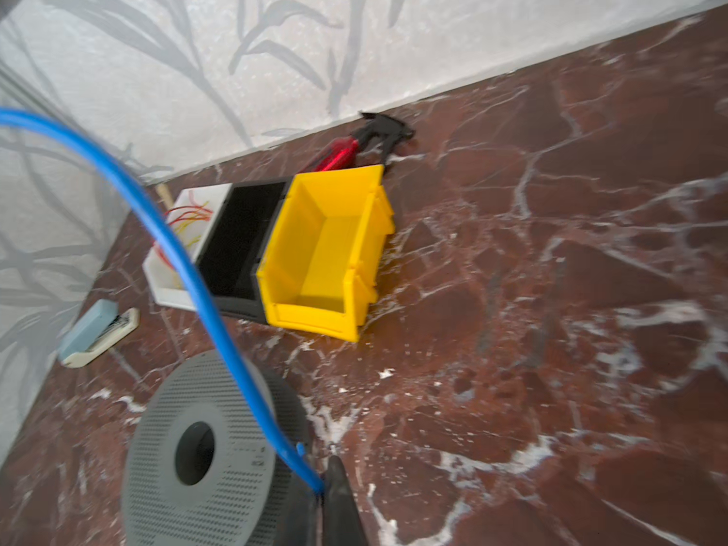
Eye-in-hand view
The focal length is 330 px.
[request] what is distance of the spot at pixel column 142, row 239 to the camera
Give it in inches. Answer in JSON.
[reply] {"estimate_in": 25.9}
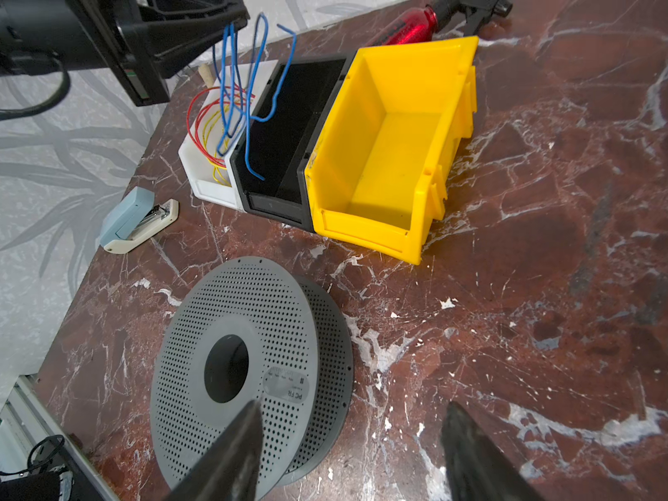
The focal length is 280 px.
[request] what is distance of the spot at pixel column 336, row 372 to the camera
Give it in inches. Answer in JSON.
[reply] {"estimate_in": 10.8}
